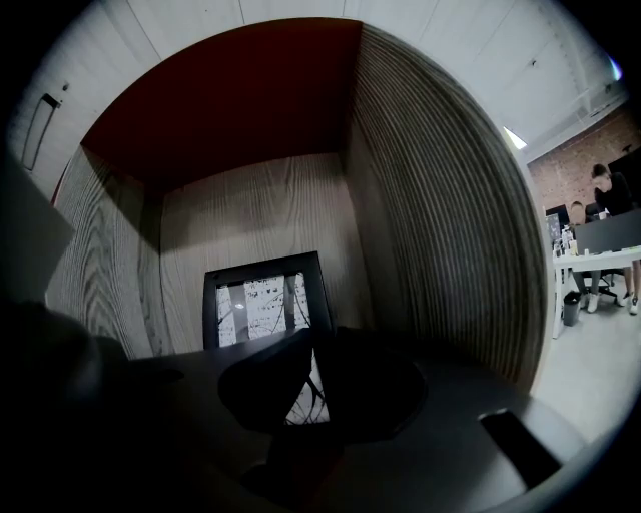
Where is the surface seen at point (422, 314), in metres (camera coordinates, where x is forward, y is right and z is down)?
(0.066, 0.050, 0.030)

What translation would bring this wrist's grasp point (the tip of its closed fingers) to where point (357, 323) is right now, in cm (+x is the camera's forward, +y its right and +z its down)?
(2.9, 3.9, 1.2)

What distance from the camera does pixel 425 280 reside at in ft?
0.204

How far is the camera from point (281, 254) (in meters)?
0.140

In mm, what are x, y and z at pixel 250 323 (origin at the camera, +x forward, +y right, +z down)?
(115, -61, 58)

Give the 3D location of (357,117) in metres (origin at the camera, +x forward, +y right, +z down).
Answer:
(0.088, 0.025, -0.102)

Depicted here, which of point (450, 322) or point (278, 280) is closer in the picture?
point (450, 322)

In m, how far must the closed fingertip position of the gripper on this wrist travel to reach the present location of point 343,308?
0.039

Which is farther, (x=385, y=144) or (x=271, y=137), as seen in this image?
(x=271, y=137)

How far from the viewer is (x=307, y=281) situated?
0.107 m

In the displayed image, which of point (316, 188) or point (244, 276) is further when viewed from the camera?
point (316, 188)

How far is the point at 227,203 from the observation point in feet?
0.468

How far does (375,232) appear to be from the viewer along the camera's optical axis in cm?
10.8

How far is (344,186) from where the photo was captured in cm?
15.1

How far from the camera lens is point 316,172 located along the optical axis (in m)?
0.151

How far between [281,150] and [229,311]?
16.7cm

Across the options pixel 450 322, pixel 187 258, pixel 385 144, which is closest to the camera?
pixel 450 322

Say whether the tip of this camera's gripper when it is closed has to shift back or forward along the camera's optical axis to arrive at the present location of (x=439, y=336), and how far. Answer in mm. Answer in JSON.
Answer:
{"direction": "back", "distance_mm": 51}

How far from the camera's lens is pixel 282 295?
11.1 cm

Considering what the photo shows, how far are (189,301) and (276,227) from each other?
125mm

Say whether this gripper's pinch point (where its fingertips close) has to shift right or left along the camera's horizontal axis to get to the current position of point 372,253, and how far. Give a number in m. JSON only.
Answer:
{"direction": "right", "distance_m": 0.047}

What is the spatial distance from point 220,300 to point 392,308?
0.140 meters

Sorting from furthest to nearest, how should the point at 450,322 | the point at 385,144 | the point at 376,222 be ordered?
the point at 376,222, the point at 385,144, the point at 450,322

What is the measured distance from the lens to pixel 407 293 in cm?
7.9

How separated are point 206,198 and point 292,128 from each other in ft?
0.395

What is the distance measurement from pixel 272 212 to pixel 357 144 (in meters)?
0.098

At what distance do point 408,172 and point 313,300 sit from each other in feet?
0.311
